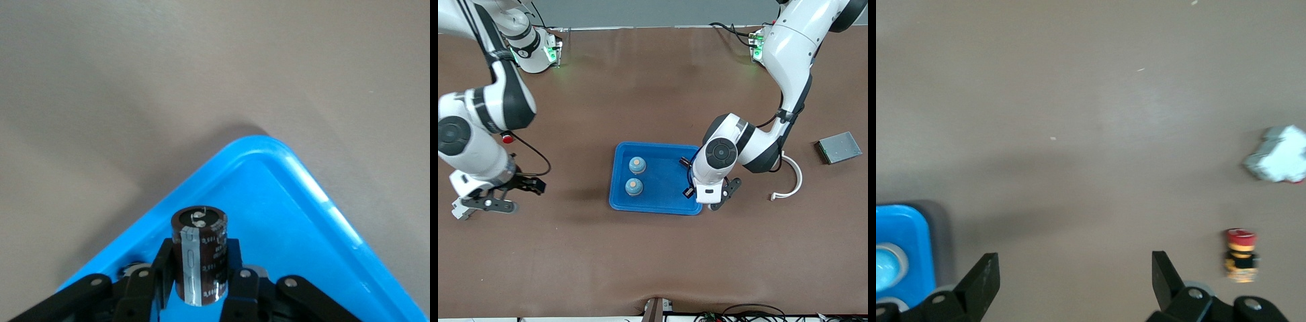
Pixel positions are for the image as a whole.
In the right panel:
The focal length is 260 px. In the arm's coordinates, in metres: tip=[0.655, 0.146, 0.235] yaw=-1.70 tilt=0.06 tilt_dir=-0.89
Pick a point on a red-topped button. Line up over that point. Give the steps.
Red-topped button: pixel (1241, 254)
Where the gripper would land: (1077, 190)
Gap right in the picture: about 0.251 m
Gap up in the picture: about -0.101 m
Picture right, in the arm's axes = (cos(yaw), sin(yaw)) = (cos(-1.70), sin(-1.70)) = (-0.129, -0.992)
Picture up, in the arm's axes = (-sin(yaw), cos(yaw)) = (0.992, -0.129)
Move = gap right * picture right + gap up * picture up = 0.251 * (-0.129, -0.992) + (-0.101) * (0.992, -0.129) = (-0.133, -0.236) m
New position = tip + move = (0.655, 0.146) + (-0.133, -0.236) = (0.522, -0.090) m
Distance to move = sqrt((-0.133)^2 + (-0.236)^2) = 0.271 m
Lined up to begin with (within 0.02 m)? 0.271 >= 0.02, so no
